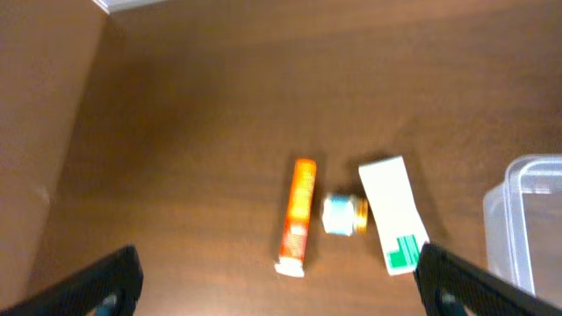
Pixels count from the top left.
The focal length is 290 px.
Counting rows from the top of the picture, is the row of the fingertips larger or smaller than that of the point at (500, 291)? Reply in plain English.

The row number is smaller for the fingertips.

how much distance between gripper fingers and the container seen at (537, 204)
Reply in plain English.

Distance from the claw tips to the container seen at (537, 204) is estimated at 34.4 cm.

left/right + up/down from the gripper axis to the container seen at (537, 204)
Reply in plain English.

To line the gripper up with the container seen at (537, 204) in its own frame, it should move 27.4 cm to the right and 10.5 cm down.

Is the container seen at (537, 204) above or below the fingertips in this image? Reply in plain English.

In the image, the container seen at (537, 204) is above the fingertips.

